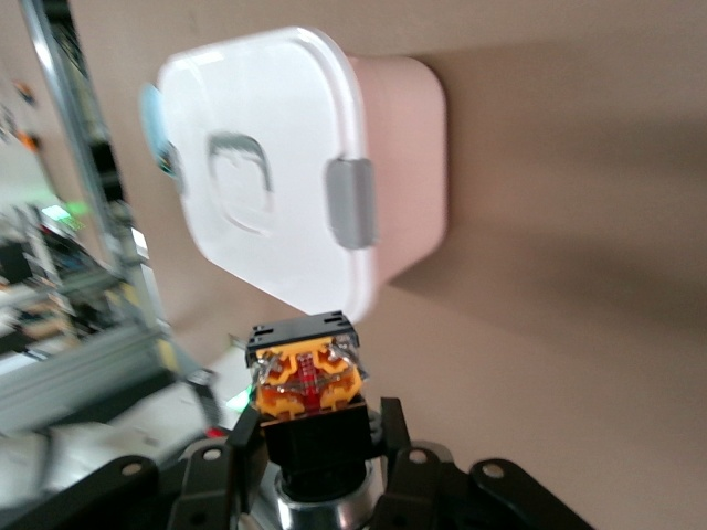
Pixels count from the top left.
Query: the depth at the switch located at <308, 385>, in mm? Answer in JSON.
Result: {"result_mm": 133}
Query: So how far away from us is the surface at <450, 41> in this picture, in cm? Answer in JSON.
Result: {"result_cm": 37.2}
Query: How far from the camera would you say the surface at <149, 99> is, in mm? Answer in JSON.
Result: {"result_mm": 905}
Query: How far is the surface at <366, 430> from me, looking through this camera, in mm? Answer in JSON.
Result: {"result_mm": 133}
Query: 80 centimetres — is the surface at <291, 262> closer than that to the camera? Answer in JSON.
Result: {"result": true}
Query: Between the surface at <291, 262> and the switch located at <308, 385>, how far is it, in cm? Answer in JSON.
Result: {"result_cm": 26.9}
